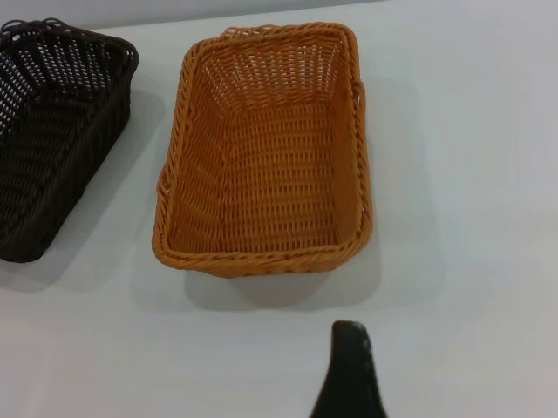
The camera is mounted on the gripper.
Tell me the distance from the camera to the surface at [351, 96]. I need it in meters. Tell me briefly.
0.545 m or so.

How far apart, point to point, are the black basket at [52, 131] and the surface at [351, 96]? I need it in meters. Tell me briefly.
I'd say 0.391 m.

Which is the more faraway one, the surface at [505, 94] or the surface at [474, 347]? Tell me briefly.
The surface at [505, 94], I'd say.

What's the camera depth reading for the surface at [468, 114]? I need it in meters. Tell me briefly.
Close to 0.610 m.

